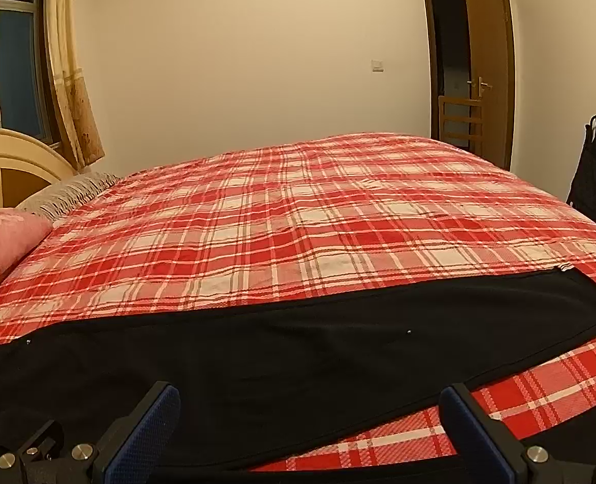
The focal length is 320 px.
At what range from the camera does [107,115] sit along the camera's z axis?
1.621 meters

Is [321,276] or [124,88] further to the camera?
[124,88]

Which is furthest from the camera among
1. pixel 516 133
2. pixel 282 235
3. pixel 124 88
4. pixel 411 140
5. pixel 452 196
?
pixel 516 133

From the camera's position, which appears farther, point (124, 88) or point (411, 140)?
point (124, 88)

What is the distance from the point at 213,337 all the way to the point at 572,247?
1.940ft

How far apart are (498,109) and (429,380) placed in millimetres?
2777

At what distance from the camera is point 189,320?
343 mm

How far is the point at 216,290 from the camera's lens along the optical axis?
0.399 meters

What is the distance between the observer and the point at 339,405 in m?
0.219

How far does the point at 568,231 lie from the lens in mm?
456

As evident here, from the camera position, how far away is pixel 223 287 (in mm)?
406

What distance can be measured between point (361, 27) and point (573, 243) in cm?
216.2

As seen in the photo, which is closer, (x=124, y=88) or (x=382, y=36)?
(x=124, y=88)

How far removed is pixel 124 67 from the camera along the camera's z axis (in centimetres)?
159.8

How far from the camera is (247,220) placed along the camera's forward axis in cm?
60.7

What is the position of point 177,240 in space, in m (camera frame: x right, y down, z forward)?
(-0.221, -0.007, 0.553)

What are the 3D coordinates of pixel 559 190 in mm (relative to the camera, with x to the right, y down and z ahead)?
(2083, -524, 1882)

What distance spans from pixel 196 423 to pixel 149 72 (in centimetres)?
213.7

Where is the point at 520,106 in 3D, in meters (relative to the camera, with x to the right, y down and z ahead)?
(2.011, -1.368, 2.199)

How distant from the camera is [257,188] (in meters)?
0.784

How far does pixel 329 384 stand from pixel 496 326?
0.611 ft

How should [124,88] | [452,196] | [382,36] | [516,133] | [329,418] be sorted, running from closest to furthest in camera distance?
[329,418], [452,196], [124,88], [382,36], [516,133]

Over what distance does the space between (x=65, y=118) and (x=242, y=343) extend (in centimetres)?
185.8
